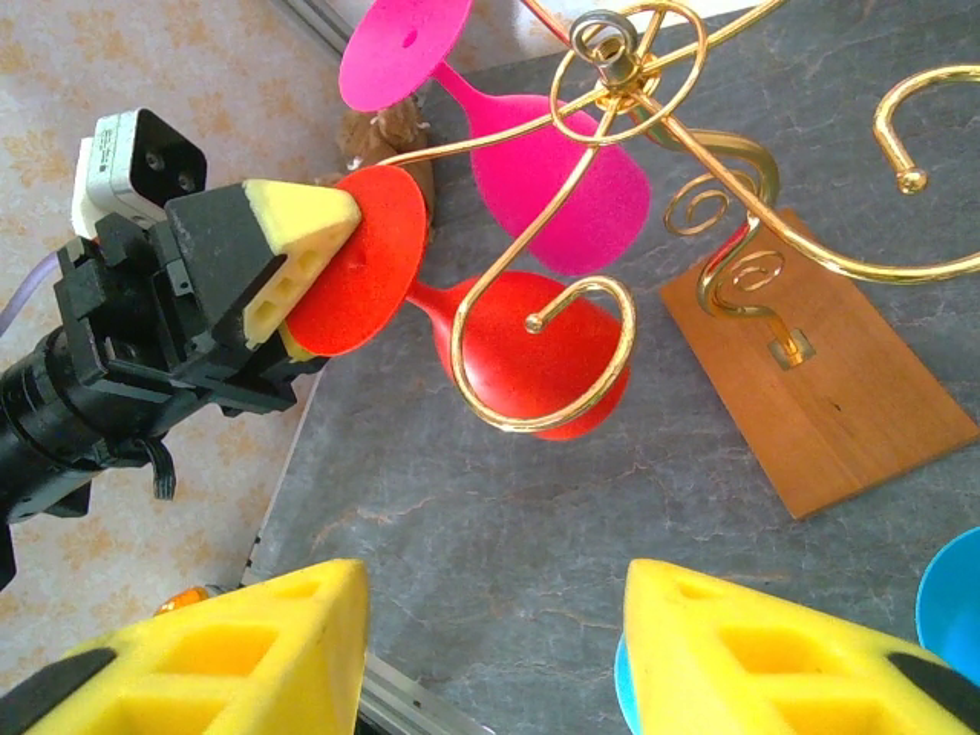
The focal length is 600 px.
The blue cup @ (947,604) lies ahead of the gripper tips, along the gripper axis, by 5 inches.
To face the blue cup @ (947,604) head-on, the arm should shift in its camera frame down.
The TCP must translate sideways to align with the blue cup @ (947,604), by 8 inches right.
